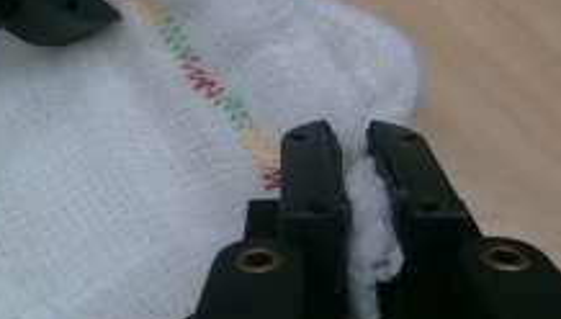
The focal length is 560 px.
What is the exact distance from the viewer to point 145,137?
11.9 cm

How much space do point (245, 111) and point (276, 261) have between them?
5.3cm

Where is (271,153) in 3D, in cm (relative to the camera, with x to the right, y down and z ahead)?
(-0.2, -0.1, 11.5)

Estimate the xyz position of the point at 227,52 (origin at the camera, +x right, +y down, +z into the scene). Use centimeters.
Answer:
(-1.1, -2.3, 12.0)

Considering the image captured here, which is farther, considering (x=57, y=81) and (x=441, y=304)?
(x=57, y=81)

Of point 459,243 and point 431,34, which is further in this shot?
point 431,34

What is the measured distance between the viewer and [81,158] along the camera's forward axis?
0.116m

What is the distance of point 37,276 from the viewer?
102mm

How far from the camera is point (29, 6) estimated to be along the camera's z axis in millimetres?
102

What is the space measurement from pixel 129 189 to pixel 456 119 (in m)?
0.086

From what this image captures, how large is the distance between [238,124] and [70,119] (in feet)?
0.118

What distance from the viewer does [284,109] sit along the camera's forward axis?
114 mm

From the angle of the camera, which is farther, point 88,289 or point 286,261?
point 88,289

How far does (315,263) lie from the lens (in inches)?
2.97

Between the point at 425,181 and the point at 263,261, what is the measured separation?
2.8 centimetres

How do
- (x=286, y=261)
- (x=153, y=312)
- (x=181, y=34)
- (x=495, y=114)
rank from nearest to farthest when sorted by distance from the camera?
(x=286, y=261) → (x=153, y=312) → (x=181, y=34) → (x=495, y=114)

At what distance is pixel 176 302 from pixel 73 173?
0.114 feet

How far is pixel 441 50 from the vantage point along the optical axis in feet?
0.512

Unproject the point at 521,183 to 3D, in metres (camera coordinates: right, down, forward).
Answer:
(0.062, 0.006, 0.141)

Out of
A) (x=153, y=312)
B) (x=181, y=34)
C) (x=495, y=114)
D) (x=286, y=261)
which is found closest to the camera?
(x=286, y=261)

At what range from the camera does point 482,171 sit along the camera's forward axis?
14.2 centimetres

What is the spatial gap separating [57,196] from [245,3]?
0.178 feet

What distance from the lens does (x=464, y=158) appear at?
14.3 centimetres
